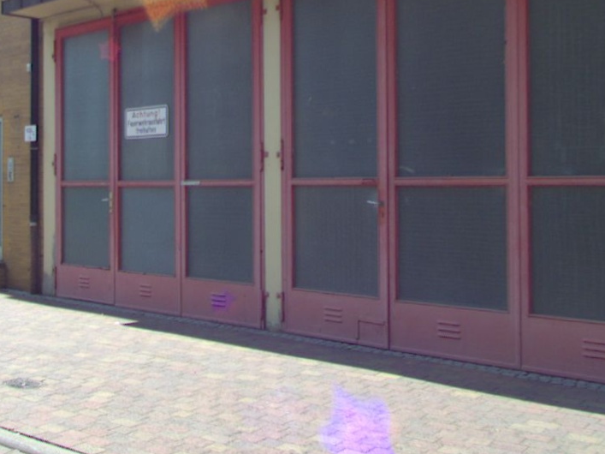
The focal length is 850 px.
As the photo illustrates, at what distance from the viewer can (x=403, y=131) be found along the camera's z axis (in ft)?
25.1

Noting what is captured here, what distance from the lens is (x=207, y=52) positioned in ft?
29.4

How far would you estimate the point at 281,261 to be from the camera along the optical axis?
850 centimetres

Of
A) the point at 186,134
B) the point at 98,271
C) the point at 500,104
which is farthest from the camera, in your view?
the point at 98,271

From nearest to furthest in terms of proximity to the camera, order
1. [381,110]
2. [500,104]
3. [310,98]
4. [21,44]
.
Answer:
[500,104], [381,110], [310,98], [21,44]

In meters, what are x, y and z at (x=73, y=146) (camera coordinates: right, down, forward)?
(-2.94, -0.99, 10.62)

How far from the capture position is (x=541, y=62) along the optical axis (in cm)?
688

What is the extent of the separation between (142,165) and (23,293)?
285cm

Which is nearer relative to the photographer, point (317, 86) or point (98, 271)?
point (317, 86)

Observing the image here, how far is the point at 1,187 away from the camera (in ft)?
38.2

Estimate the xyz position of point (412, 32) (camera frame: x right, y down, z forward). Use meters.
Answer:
(0.92, -1.62, 7.51)

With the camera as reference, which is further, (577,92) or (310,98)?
(310,98)

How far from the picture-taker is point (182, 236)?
9.31 m

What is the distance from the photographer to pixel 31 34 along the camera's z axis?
11013 mm

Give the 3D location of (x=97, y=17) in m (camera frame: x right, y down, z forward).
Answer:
(-2.50, -2.49, 10.10)

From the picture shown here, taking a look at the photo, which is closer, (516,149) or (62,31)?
(516,149)

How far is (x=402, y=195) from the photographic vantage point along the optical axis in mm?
7641

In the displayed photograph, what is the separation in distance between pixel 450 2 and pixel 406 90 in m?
0.78

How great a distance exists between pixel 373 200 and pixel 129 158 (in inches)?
133

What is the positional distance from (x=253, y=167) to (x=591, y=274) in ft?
11.0

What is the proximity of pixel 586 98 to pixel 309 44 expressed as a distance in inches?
103

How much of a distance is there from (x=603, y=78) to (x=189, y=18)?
14.3ft

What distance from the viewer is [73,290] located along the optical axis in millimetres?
10529
